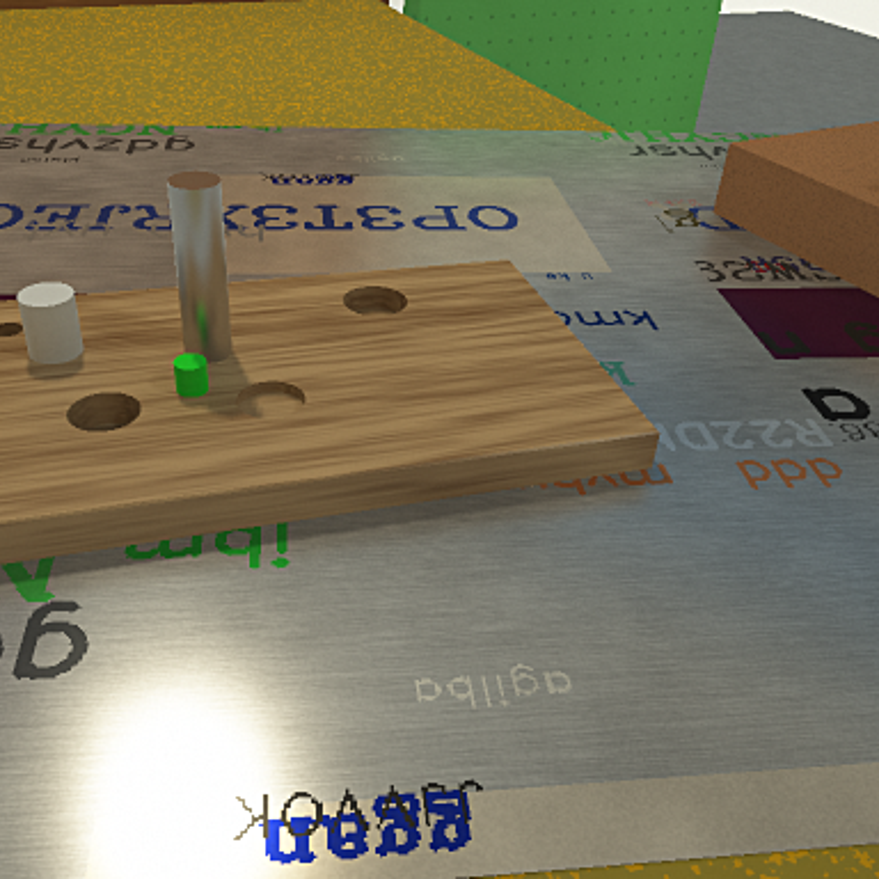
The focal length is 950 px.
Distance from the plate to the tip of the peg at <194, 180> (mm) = 49
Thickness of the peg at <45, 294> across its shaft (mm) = 14
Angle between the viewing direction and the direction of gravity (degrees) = 55
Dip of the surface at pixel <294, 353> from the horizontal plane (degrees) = 0
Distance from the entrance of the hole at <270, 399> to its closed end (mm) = 3
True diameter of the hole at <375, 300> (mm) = 20
